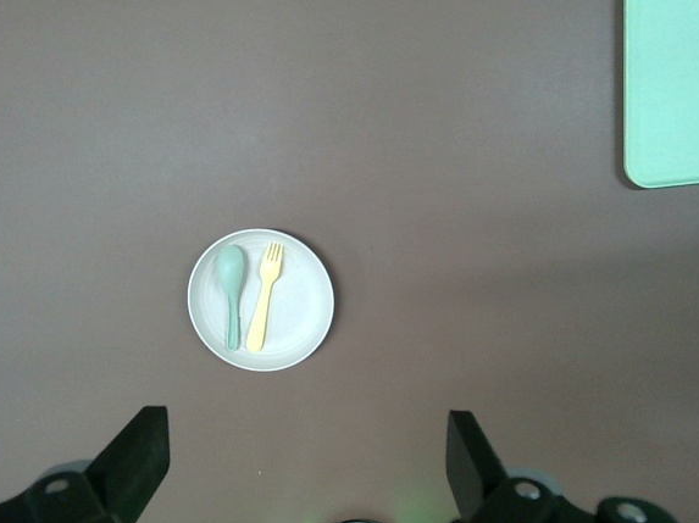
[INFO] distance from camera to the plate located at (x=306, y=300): 654 millimeters
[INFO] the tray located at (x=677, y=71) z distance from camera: 590 millimeters
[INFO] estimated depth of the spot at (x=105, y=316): 664 millimeters
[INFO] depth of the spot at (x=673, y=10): 582 millimeters
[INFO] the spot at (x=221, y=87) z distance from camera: 609 millimeters
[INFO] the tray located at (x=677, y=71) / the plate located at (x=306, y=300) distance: 553 millimeters
